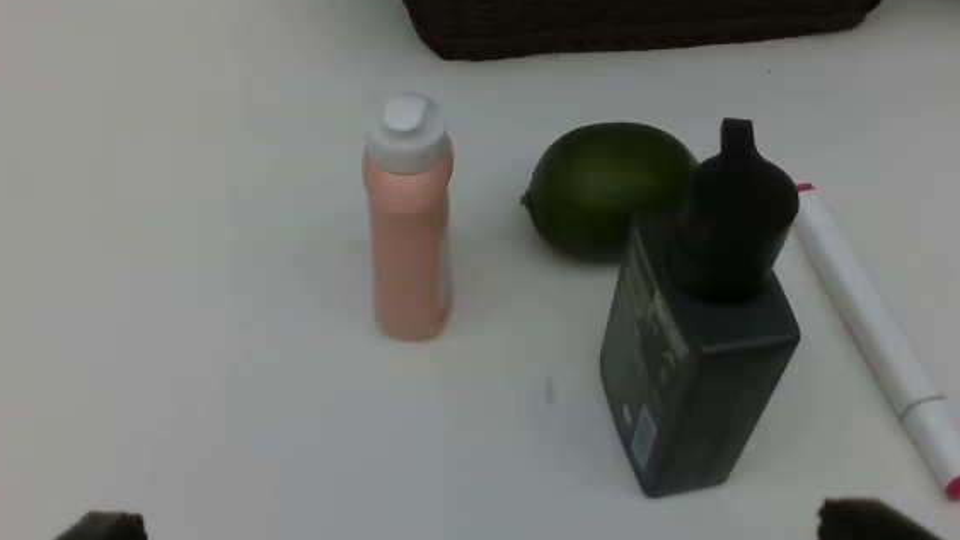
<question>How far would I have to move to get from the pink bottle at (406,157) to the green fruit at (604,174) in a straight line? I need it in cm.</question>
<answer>Roughly 11 cm</answer>
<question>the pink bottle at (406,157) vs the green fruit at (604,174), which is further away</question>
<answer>The green fruit</answer>
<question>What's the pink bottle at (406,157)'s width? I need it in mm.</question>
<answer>Roughly 28 mm</answer>
